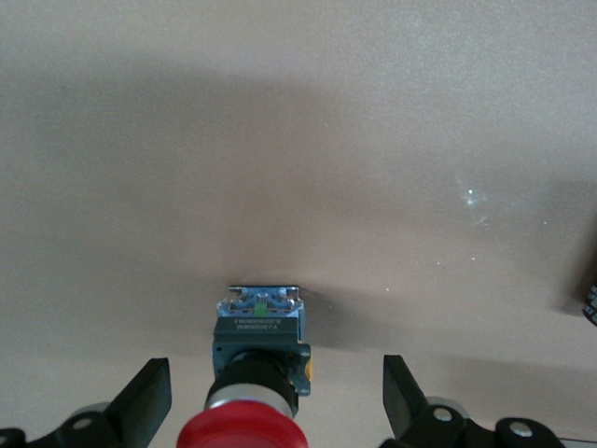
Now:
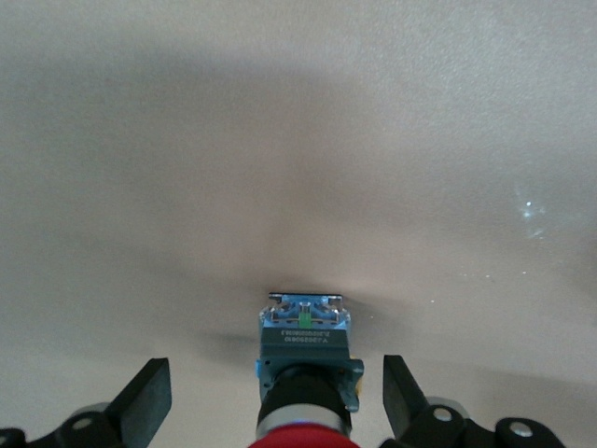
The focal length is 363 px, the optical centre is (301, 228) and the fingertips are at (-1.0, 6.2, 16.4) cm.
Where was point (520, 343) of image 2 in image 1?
[477, 329]
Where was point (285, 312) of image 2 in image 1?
[243, 303]
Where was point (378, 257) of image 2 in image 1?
[331, 248]
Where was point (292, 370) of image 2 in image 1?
[242, 355]
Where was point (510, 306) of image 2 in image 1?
[463, 292]
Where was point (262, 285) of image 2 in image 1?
[223, 278]
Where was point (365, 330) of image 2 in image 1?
[323, 320]
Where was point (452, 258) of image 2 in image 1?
[403, 246]
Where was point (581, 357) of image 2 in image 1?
[537, 341]
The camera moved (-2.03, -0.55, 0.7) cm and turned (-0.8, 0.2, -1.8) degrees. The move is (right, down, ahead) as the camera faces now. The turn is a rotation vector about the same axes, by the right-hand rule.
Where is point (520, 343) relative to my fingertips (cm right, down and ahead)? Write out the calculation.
In image 1: (477, 329)
Lens distortion: small
Corrected for the turn = (477, 329) rotated by (0.8, -0.2, 1.8) degrees = (472, 329)
Shift in x = 472 - 520 = -48 px
Pixels from centre = 472 - 301 = 171 px
Depth = (focal length × move right - pixels from centre × move ahead) / shift = (363 × (-2.03) - 171 × 0.7) / (-48) = (-736.89 - 119.7) / (-48) = -856.59 / (-48) = 17.8 cm
Right of the camera ≈ 10.9 cm
Down from the camera ≈ 5.8 cm
Offset = (right, down, depth) - fingertips = (10.9, 5.8, 17.8) - (-1.0, 6.2, 16.4) = (11.9, -0.4, 1.4) cm
Between the fingers? no
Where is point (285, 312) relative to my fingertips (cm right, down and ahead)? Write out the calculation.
In image 1: (243, 303)
Lens distortion: small
Corrected for the turn = (243, 303) rotated by (0.8, -0.2, 1.8) degrees = (240, 296)
Shift in x = 240 - 285 = -45 px
Pixels from centre = 240 - 301 = -61 px
Depth = (focal length × move right - pixels from centre × move ahead) / shift = (363 × (-2.03) - (-61) × 0.7) / (-45) = (-736.89 - (-42.7)) / (-45) = -694.19 / (-45) = 15.4 cm
Right of the camera = (x - centre x) × depth / focal length = (285 - 301) × 15.4 / 363 = -0.7 cm
Down from the camera = (y - centre y) × depth / focal length = (312 - 228) × 15.4 / 363 = 3.6 cm
Offset = (right, down, depth) - fingertips = (-0.7, 3.6, 15.4) - (-1.0, 6.2, 16.4) = (0.3, -2.6, -1.0) cm
Between the fingers? no
